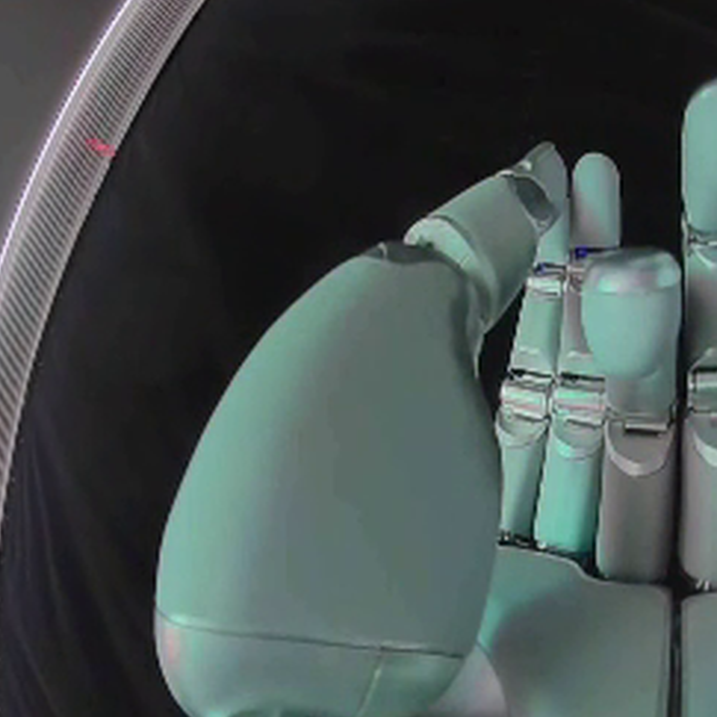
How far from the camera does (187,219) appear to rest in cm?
91.0

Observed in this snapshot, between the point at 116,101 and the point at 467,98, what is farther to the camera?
the point at 116,101

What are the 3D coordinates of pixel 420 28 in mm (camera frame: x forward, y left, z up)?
(732, -106, 557)

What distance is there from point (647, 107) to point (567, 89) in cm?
14.5

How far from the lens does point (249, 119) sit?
0.89 meters

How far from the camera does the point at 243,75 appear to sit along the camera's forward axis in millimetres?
945

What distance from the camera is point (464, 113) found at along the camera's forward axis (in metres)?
0.66

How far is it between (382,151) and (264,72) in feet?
1.43

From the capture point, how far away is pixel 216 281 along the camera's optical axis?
2.714 feet

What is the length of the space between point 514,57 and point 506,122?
12.7 centimetres

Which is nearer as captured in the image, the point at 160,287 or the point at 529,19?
the point at 529,19

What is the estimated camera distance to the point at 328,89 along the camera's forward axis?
80.4 centimetres

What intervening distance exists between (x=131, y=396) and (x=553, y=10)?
1.12m

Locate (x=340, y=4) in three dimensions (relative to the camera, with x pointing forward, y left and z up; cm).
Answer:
(85.2, 7.8, 68.9)

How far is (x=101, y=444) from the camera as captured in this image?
2.959ft

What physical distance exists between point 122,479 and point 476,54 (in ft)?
3.41

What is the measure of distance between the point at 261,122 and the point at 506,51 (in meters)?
0.56

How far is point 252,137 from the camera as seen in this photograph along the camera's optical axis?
873 millimetres

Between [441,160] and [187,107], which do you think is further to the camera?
[187,107]

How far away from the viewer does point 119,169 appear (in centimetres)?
111.5

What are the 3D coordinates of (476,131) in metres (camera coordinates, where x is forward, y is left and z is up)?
(0.639, -0.197, 0.319)
